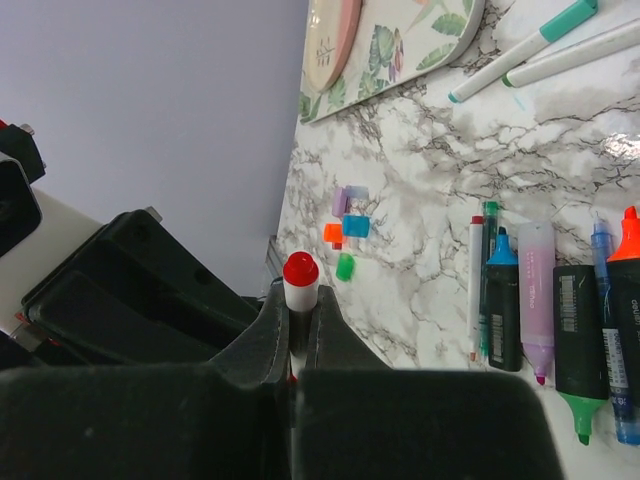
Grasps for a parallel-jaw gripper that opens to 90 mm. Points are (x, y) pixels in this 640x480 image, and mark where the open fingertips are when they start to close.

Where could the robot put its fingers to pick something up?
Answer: [[359, 255], [360, 199]]

